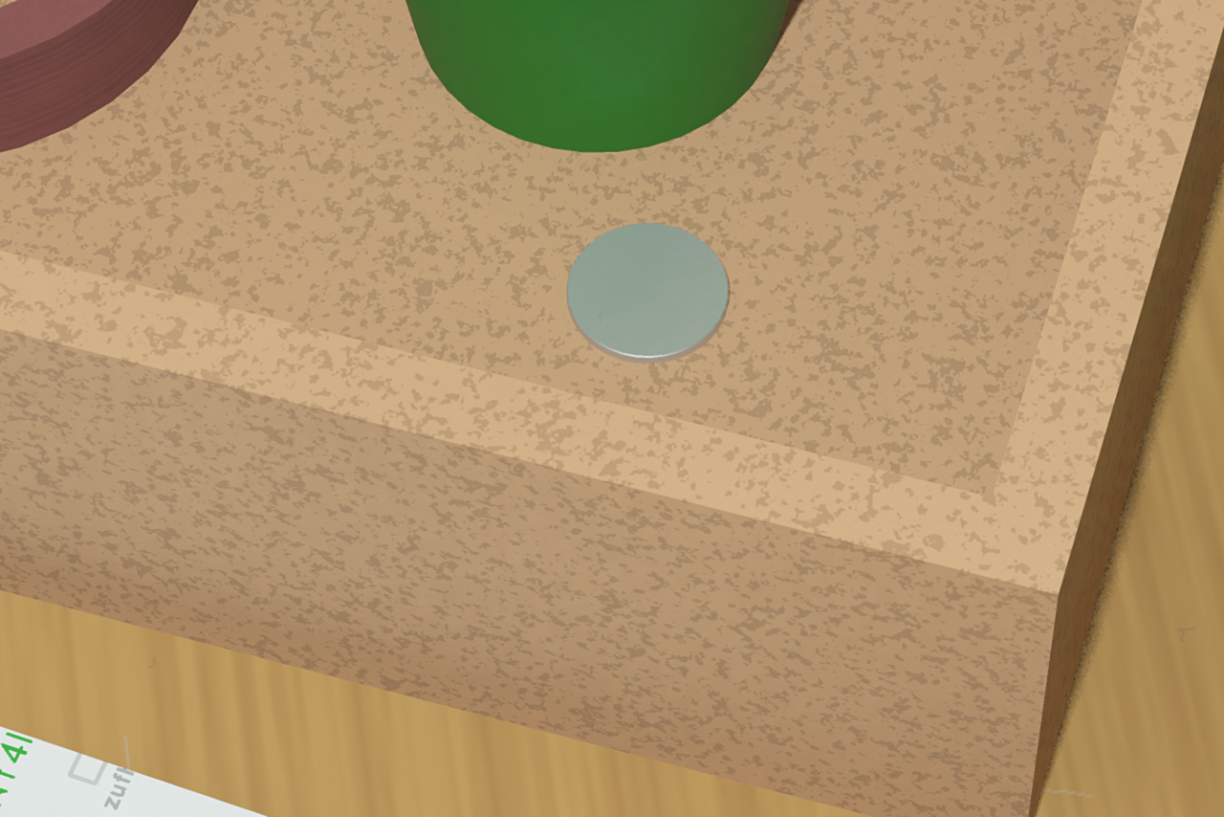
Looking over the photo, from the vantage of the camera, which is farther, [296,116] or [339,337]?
[296,116]

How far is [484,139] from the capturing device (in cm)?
82.3

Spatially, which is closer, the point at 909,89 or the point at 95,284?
the point at 95,284

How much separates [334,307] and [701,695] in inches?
3.93

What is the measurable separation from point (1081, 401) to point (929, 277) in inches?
3.96

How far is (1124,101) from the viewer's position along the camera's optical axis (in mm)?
738

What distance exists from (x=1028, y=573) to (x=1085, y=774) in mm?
77

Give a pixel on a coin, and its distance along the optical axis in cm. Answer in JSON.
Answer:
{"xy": [647, 293], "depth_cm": 80.5}

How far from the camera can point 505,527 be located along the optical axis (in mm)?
722

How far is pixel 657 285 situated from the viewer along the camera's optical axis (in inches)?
31.71

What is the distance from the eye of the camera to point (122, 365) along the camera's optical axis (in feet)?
2.350

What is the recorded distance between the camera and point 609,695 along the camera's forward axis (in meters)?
0.754

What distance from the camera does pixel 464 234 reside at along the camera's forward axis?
813 millimetres

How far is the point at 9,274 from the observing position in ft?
2.371

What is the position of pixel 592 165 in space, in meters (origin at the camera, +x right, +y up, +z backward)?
(-0.003, 0.038, -0.820)

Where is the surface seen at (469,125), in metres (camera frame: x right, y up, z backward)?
(-0.023, 0.045, -0.824)

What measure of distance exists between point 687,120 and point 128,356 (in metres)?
0.135
